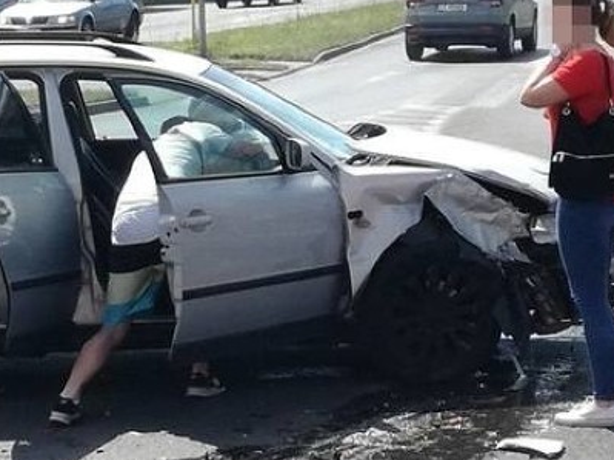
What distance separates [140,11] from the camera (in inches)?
1508

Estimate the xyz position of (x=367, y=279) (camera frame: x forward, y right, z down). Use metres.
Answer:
(8.03, 0.27, 0.22)

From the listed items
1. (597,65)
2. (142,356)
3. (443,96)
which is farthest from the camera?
(443,96)

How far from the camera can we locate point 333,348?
9.02 metres

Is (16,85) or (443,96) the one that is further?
(443,96)

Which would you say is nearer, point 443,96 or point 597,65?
point 597,65

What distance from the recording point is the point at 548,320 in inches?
325

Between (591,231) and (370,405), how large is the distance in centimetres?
130

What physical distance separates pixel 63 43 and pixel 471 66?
82.8ft

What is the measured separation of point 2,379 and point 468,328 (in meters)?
2.29

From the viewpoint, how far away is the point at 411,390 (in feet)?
26.6

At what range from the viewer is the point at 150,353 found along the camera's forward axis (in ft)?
30.0

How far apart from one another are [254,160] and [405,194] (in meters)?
0.69

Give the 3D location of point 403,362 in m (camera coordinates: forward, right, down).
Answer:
(8.11, 0.44, 0.60)

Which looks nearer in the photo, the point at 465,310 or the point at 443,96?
the point at 465,310

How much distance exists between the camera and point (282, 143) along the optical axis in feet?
26.3

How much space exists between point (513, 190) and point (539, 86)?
1101 millimetres

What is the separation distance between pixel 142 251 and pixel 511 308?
1.74m

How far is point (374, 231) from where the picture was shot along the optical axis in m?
8.01

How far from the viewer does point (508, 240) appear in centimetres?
815

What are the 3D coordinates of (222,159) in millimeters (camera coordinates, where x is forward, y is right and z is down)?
(7934, -374, -313)

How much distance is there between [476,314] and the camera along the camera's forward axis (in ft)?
26.6

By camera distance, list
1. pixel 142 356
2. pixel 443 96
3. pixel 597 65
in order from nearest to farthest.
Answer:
pixel 597 65 < pixel 142 356 < pixel 443 96
